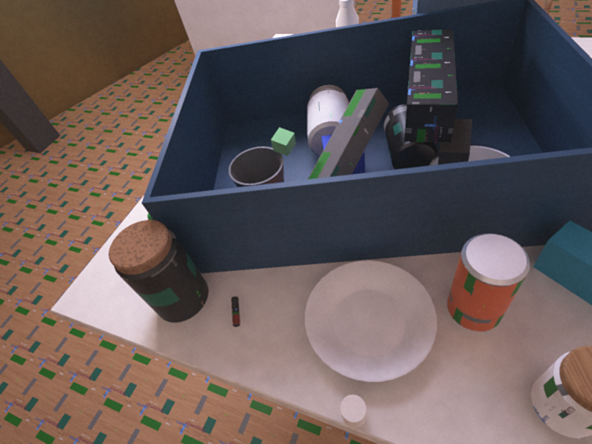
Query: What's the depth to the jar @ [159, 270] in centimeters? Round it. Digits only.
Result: 46
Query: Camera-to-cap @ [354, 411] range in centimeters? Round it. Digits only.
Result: 41
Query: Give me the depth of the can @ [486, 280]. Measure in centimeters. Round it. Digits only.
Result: 39
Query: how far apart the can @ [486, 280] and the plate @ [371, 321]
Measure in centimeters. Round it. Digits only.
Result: 16
